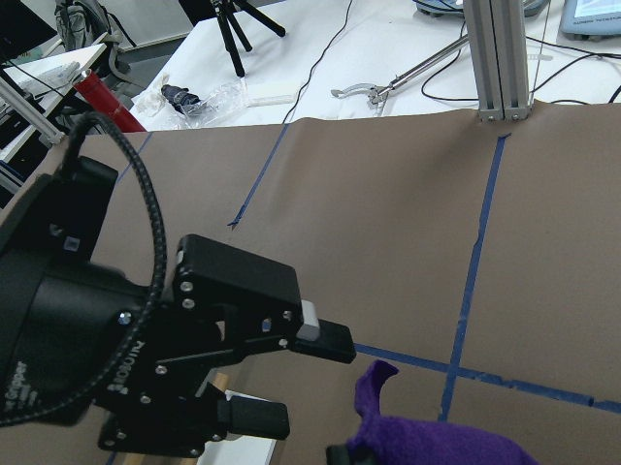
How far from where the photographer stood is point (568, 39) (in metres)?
0.829

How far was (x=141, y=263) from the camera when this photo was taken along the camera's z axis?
0.810m

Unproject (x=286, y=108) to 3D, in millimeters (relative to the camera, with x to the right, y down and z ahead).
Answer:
(-60, -296, 1084)

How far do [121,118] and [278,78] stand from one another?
44.3 centimetres

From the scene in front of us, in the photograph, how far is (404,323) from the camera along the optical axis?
1.763ft

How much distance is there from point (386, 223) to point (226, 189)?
338 mm

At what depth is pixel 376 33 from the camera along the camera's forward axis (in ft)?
3.665

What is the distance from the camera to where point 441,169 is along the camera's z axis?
64.8 centimetres

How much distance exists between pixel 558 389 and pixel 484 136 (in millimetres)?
364

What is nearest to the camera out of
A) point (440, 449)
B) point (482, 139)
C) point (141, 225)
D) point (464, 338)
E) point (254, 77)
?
point (440, 449)

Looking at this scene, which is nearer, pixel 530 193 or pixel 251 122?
pixel 530 193

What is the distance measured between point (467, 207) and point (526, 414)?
263 mm

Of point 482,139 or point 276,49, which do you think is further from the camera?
point 276,49

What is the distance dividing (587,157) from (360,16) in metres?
0.824

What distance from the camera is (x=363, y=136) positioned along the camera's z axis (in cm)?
76.0

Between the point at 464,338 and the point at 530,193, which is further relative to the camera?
the point at 530,193

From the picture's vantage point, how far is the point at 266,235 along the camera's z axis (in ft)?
2.360

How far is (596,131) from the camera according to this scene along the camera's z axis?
578 millimetres

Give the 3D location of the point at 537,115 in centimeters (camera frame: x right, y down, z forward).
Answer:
(31.7, -16.2, 63.0)

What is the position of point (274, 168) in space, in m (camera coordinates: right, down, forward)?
(-0.068, -0.114, 0.811)

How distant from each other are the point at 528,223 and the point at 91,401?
49.8cm

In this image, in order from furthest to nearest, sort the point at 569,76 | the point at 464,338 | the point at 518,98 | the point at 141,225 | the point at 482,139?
the point at 141,225 → the point at 569,76 → the point at 482,139 → the point at 518,98 → the point at 464,338

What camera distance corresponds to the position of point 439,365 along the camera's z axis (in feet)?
1.613
